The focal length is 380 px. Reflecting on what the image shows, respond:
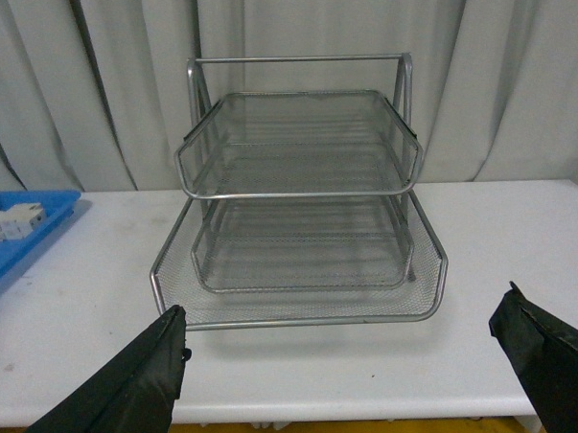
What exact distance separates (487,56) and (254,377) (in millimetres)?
599

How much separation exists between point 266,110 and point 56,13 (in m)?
0.348

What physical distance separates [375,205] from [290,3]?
35.3 cm

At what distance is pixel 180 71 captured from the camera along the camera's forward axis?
62.1 centimetres

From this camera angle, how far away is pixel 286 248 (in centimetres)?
57.6

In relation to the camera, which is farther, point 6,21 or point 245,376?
point 6,21

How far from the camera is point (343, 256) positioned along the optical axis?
0.556 metres

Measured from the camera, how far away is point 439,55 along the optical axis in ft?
2.021

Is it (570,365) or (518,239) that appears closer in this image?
(570,365)

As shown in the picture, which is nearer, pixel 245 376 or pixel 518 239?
pixel 245 376

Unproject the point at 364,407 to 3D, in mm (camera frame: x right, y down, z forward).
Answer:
(72, 182, 358)

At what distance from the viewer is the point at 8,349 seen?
1.423 feet

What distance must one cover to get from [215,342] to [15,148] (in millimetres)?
573

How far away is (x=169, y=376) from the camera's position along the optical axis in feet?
0.287

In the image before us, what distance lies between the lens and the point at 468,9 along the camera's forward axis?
0.573 m

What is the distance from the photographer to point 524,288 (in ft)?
1.607

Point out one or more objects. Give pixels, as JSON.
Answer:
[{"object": "silver wire-mesh rack", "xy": [301, 145]}]

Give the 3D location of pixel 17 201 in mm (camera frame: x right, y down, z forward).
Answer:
(-502, -27, 709)
